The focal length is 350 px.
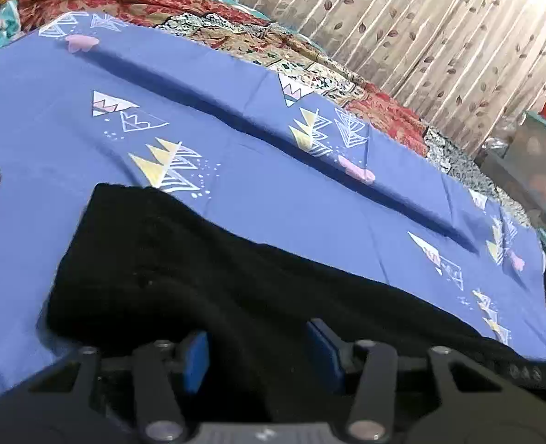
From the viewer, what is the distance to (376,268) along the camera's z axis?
45.1cm

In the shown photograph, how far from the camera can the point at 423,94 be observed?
135.1cm

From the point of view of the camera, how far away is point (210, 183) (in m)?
0.406

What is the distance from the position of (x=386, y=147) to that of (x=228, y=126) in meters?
0.346

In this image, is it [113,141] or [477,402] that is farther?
[113,141]

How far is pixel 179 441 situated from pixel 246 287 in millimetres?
201

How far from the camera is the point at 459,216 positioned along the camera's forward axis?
0.727m

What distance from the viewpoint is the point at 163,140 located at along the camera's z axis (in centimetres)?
42.8

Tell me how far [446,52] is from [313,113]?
3.332 ft

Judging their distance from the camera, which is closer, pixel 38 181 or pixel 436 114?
pixel 38 181

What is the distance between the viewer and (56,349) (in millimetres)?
165

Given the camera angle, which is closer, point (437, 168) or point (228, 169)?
point (228, 169)

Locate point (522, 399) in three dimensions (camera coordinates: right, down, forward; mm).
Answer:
(59, 40, 56)

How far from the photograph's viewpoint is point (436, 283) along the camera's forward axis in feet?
1.670

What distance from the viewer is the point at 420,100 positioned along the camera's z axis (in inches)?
53.76

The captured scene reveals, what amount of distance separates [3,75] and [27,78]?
0.138 ft

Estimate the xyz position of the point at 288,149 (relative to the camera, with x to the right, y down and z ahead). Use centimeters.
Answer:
(2.9, -12.9, 60.6)

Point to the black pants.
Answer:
(183, 262)
